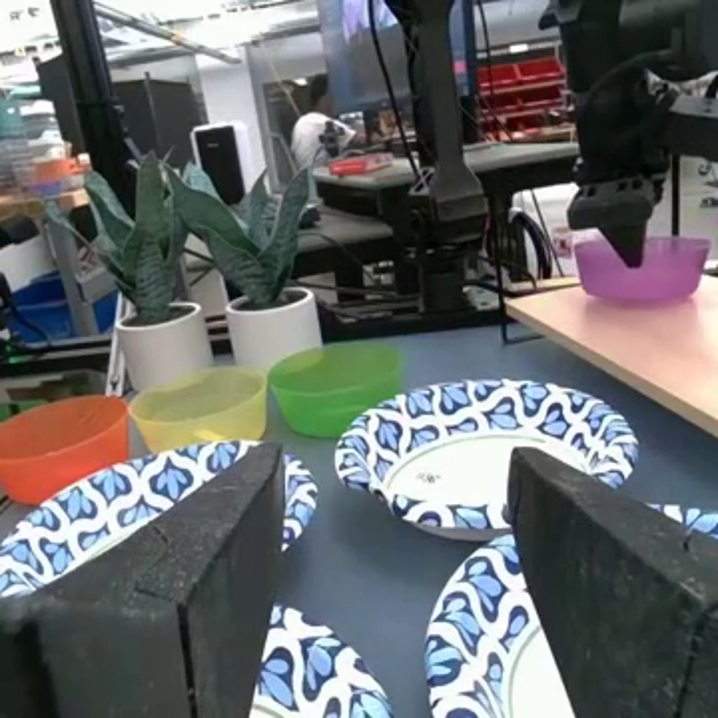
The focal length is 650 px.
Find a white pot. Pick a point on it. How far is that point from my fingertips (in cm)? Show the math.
Where the fingertips would meet: pixel (400, 470), depth ≈ 10.9 cm
White pot: pixel (276, 332), depth ≈ 65.4 cm
Ahead = object depth − fingertip depth = 65.4 − 10.9 = 54.5 cm
Right of the fingertips ≈ -7.2 cm
Down from the fingertips ≈ -4.8 cm
Distance = √(ahead² + right² + down²) = √(54.5² + (-7.2)² + (-4.8)²) = 55.2 cm
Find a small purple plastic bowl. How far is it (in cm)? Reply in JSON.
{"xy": [661, 282], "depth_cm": 57.4}
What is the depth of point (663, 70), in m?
0.414
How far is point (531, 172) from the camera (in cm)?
117.0
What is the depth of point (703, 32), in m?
0.393
